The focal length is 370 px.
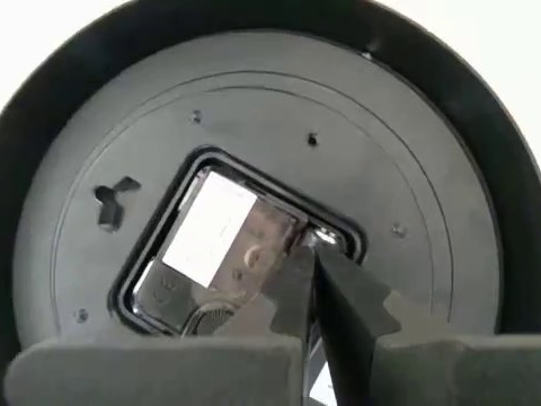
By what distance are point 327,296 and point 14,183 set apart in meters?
0.122

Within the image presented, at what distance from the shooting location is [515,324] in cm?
12.2

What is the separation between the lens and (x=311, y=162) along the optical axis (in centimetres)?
13.0

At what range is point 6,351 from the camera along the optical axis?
13.1 centimetres

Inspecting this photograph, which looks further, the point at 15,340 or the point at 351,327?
the point at 15,340

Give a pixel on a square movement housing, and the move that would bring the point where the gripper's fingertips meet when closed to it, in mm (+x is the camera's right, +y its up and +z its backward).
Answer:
(227, 248), offset (-29, 4, -14)

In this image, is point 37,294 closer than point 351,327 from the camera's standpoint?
No

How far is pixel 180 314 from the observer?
0.401ft

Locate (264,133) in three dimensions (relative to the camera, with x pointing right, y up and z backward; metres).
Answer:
(-0.002, 0.025, -0.133)

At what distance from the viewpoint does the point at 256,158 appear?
13.1 centimetres

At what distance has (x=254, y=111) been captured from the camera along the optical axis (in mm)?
134

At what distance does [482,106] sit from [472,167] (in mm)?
22

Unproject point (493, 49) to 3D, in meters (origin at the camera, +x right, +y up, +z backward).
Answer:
(0.091, 0.063, -0.144)

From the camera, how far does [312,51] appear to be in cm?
13.5

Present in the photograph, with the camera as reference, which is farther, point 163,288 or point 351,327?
point 163,288

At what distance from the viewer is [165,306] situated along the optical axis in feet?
0.406

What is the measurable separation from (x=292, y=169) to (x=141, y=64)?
0.222 feet
